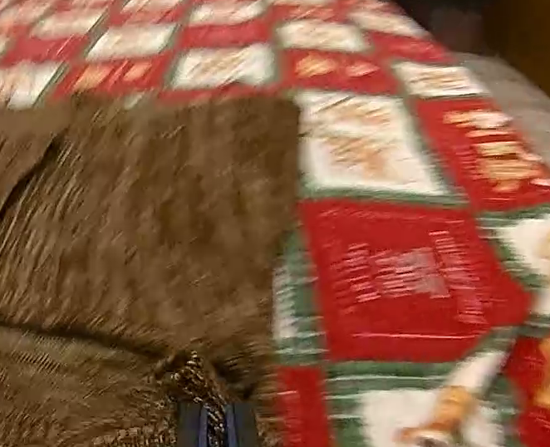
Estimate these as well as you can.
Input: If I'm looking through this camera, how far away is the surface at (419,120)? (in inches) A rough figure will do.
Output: 14 inches, roughly.
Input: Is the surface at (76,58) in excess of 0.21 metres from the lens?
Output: yes
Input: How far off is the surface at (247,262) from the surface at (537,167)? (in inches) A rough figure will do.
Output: Just about 9 inches.
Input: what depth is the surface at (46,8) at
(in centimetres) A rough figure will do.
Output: Estimated at 66 centimetres.
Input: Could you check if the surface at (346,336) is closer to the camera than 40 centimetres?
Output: yes
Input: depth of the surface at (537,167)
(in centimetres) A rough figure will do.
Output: Roughly 31 centimetres from the viewpoint.
